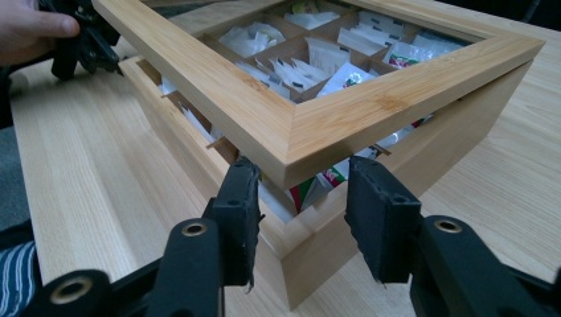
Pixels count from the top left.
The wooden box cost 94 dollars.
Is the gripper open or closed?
The gripper is open.
If you measured from the camera, would the spot at pixel [511, 66] or the spot at pixel [155, 204] be closer?
spot at pixel [511, 66]
Which lies at the greater depth: the spot at pixel [394, 90] or the spot at pixel [445, 211]?
spot at pixel [445, 211]
Please tell me the depth of the spot at pixel [462, 229] as seen from the camera. [centimeters] Leave out the unit.
6.5
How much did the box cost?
94 dollars
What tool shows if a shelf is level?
A spirit level
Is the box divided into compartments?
Yes, the box is divided into compartments.
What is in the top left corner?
It is a hand holding a black device.
please estimate depth for the lid at pixel [218, 86]
[centimeters] Leave out the unit.
11.6
